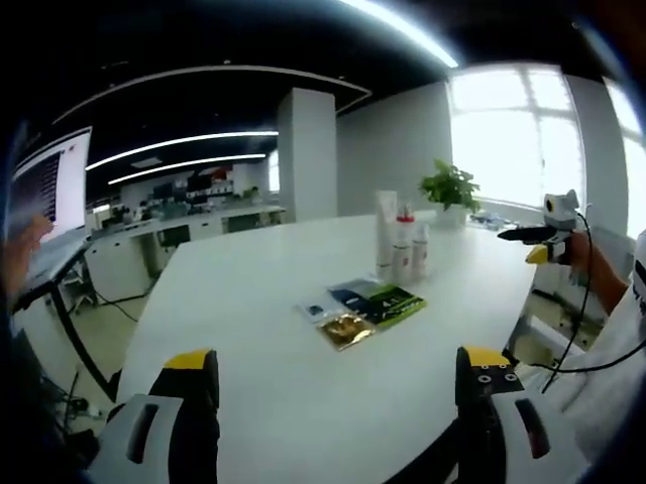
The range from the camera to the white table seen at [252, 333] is 26cm.
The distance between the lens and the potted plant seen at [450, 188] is 98cm.
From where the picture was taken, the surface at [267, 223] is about 292cm away.
